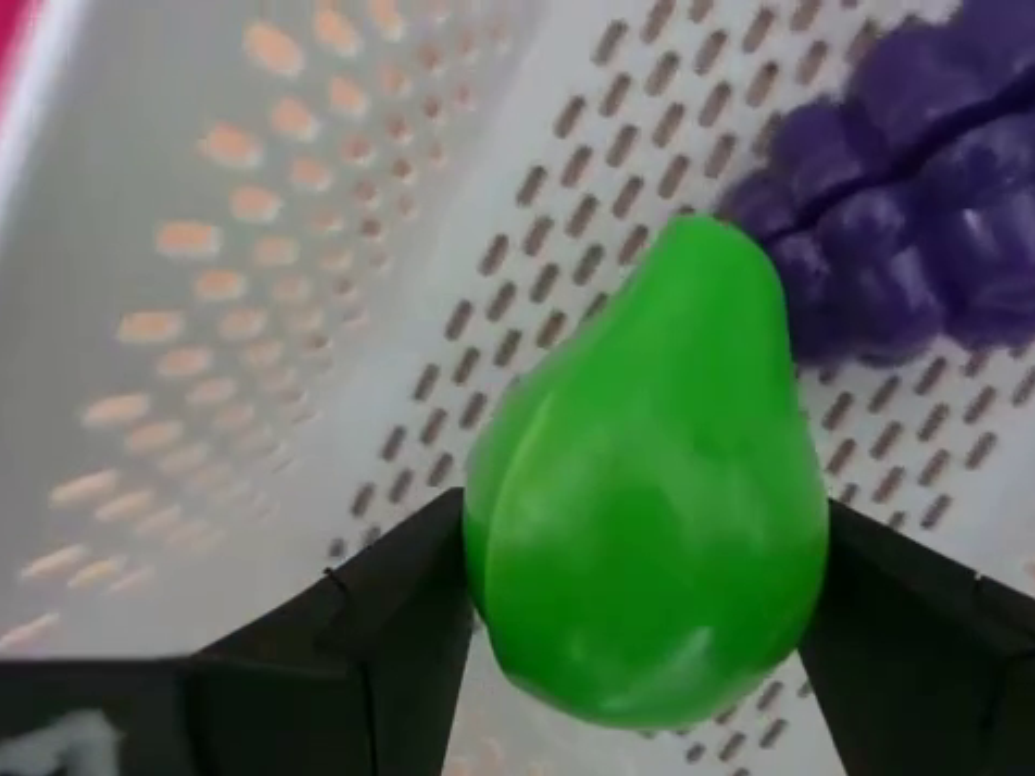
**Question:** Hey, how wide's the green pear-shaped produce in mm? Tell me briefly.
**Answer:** The green pear-shaped produce: about 41 millimetres.

